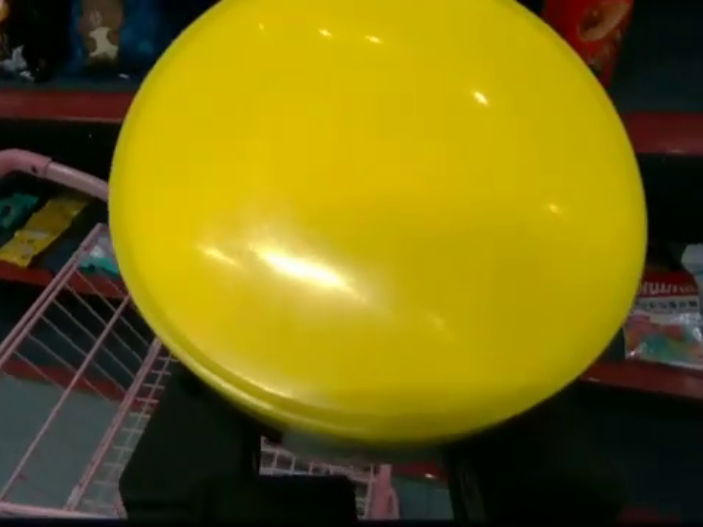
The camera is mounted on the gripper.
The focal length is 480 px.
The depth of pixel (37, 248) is 104 cm.
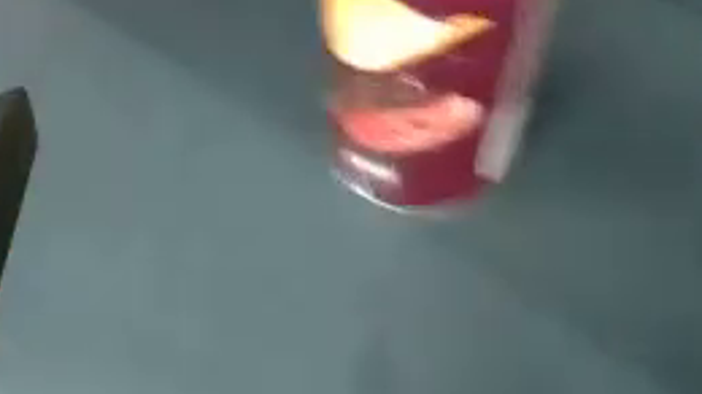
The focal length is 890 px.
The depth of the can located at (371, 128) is 27 cm.
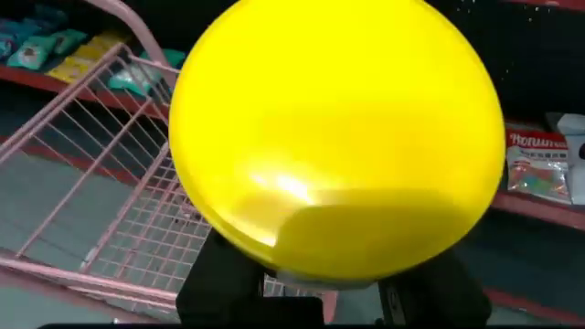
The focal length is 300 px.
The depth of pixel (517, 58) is 70 cm.
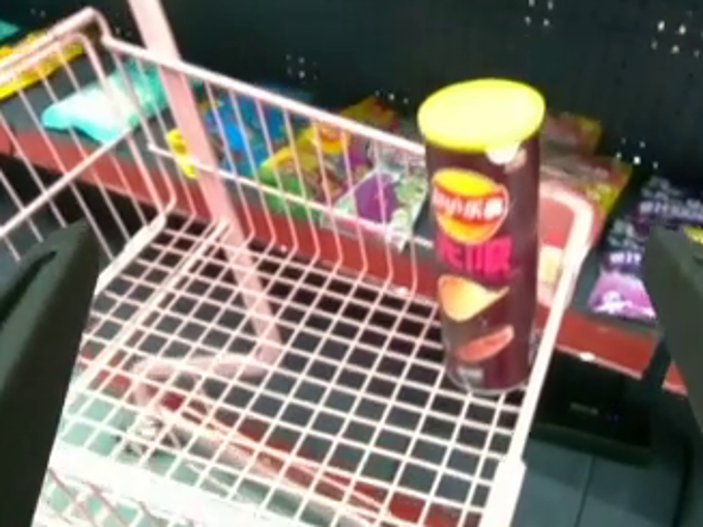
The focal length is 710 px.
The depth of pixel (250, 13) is 100 cm.
